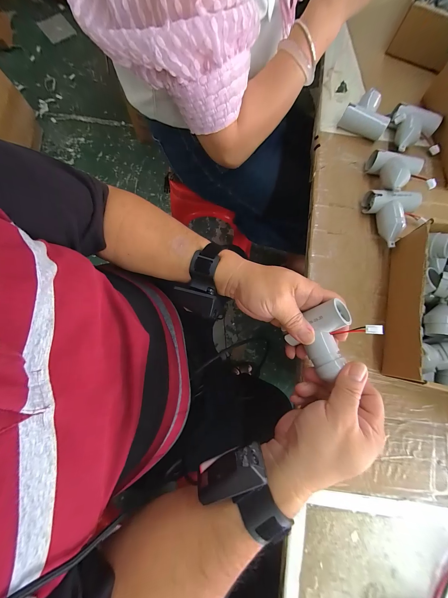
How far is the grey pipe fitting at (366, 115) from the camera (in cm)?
38.8
